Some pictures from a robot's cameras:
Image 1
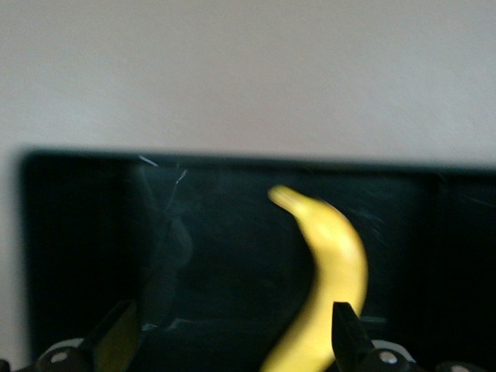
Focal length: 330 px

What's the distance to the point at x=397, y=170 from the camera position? 28.2 centimetres
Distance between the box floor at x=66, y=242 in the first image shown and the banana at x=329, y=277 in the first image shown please 20.0 centimetres
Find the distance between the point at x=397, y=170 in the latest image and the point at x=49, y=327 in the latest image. 29.4 centimetres
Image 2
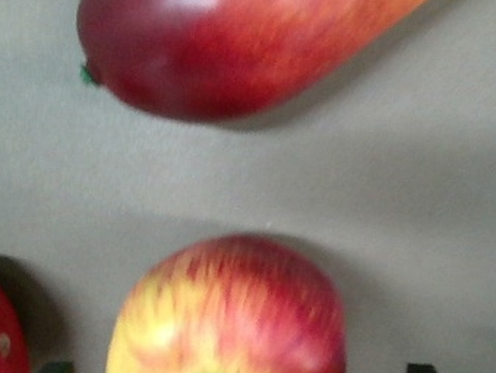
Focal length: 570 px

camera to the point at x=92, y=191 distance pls 20.8 centimetres
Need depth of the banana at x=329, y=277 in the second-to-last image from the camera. 25.6 centimetres
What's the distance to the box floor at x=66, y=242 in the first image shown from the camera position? 24.3 centimetres
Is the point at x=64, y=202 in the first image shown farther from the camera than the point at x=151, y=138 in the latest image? Yes
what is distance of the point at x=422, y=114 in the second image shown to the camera 18.5 centimetres
